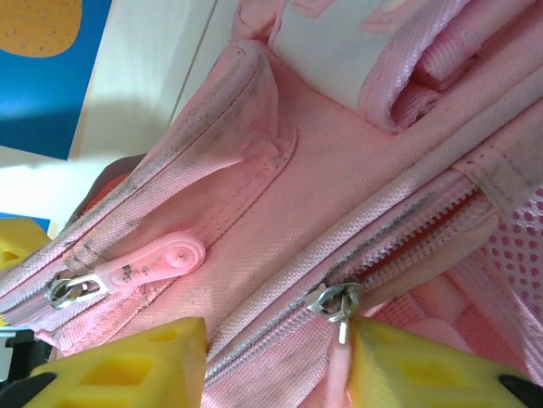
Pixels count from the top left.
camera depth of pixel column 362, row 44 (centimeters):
10
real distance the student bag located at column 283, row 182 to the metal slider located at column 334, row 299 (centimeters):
4
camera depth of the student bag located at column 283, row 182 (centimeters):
10
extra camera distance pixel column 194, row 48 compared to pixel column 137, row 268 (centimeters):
50
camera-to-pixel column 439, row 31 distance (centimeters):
8
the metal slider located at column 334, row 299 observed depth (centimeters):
8
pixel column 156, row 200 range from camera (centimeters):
10
